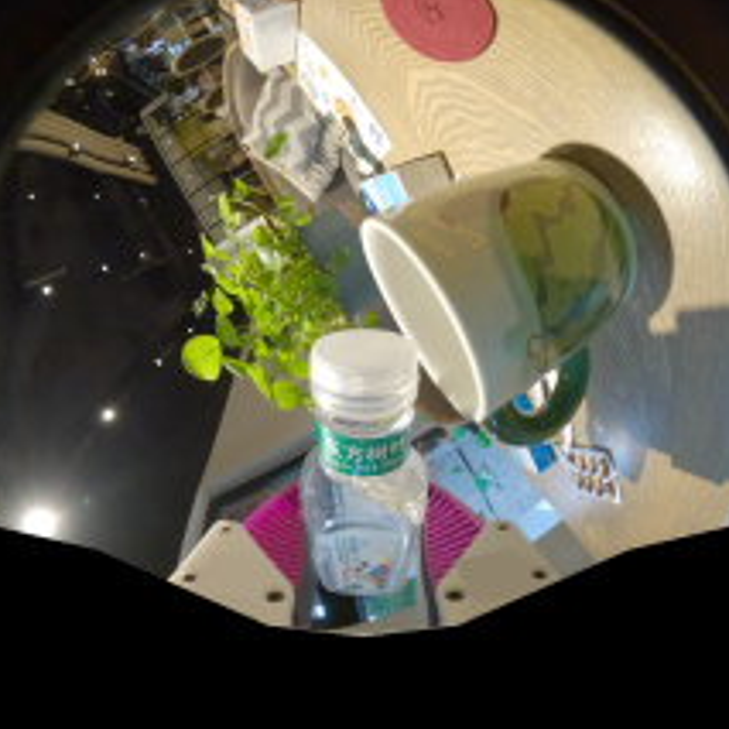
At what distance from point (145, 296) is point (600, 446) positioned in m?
4.408

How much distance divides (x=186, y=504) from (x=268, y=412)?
1185 millimetres

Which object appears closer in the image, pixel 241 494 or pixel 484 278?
pixel 484 278

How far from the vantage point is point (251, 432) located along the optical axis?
215.4 cm

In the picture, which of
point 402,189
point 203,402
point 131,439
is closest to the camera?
point 402,189

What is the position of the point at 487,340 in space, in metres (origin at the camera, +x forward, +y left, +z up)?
(0.072, -0.031, 0.006)

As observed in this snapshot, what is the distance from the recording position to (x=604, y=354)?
0.130 metres

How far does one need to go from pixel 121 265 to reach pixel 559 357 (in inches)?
171.26

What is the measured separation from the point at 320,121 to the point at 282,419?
73.03 inches

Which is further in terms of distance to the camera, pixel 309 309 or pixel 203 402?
pixel 203 402

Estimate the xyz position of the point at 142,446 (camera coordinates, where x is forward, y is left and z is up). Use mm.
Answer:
(2125, 2073, -765)

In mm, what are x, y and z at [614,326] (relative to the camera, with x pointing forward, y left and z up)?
(113, -130, 20)

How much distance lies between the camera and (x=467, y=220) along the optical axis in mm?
72

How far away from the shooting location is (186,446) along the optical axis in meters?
2.614

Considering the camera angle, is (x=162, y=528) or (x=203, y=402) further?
(x=203, y=402)

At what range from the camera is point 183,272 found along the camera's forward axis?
431.4 centimetres

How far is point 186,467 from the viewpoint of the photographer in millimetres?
2409

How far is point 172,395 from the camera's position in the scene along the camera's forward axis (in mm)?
2856

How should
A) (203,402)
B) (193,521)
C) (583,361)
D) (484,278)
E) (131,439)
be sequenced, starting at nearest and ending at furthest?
(484,278) < (583,361) < (193,521) < (131,439) < (203,402)

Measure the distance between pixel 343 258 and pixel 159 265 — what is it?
4.808 metres

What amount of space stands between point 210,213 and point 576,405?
6.550 m

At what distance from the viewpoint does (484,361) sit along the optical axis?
7.4cm

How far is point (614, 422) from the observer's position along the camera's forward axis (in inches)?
5.49
